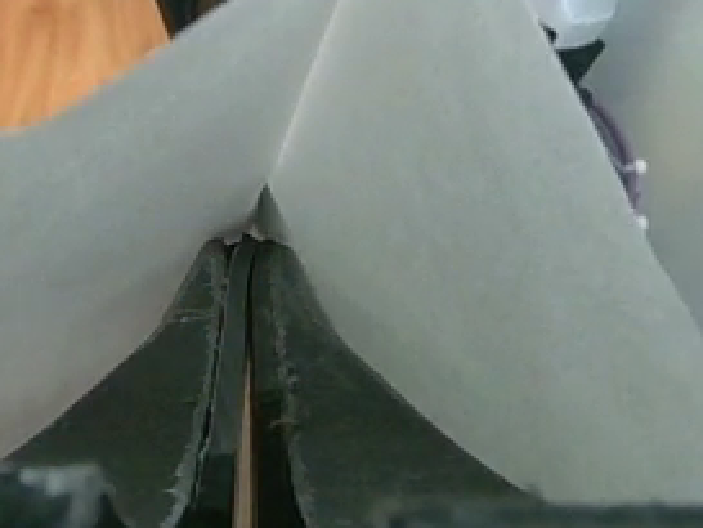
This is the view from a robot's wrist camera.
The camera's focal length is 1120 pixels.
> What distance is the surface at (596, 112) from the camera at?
approximately 0.705 m
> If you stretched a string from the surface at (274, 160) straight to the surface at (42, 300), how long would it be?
approximately 0.031 m
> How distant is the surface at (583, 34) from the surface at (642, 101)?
approximately 0.212 m
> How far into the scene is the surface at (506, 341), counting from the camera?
approximately 0.108 m
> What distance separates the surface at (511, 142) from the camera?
approximately 0.106 m
